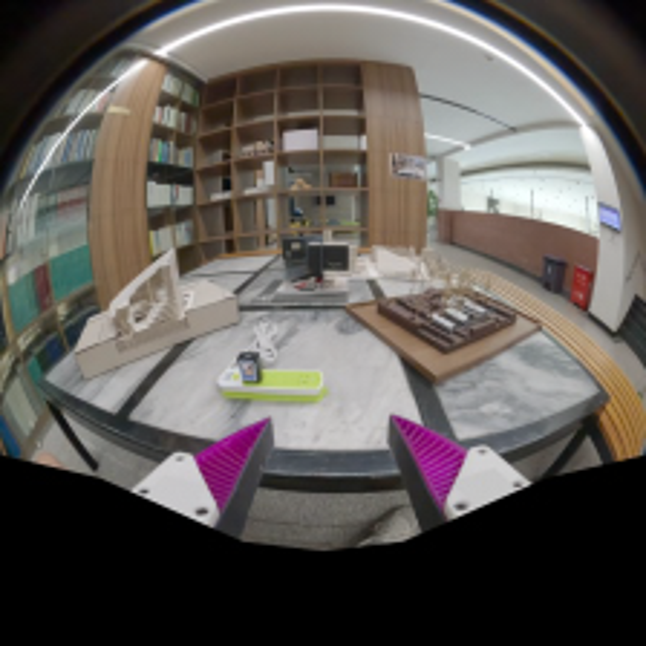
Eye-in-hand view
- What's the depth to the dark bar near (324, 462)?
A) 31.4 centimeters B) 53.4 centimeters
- A
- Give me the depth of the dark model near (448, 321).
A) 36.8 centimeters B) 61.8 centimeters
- B
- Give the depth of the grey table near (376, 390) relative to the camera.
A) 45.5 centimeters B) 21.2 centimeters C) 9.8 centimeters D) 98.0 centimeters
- A
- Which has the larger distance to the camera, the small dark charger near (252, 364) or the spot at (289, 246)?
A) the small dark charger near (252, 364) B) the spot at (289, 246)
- B
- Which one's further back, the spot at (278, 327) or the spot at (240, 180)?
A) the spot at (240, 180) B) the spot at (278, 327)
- A
